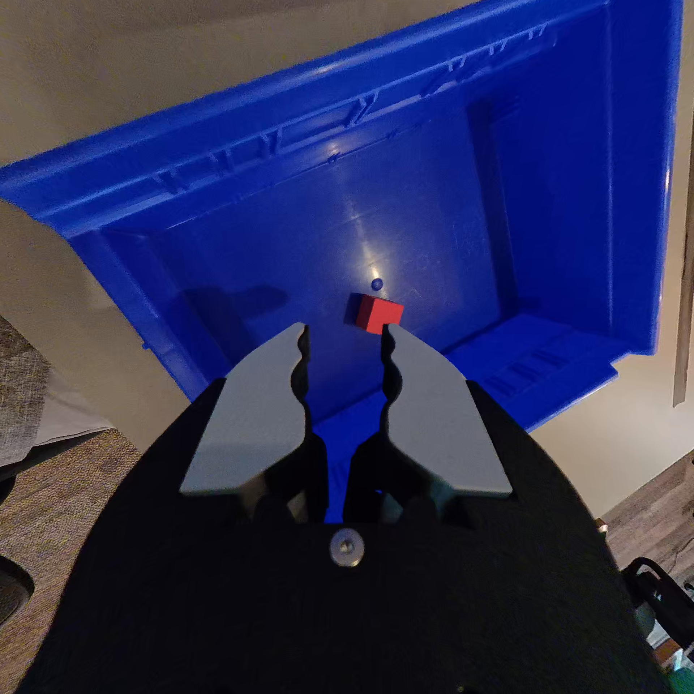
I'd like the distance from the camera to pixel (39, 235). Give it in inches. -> 7
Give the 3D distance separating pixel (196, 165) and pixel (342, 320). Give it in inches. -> 5
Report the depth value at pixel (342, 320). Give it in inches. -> 9
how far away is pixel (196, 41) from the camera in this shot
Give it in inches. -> 6
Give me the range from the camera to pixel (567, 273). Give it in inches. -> 9
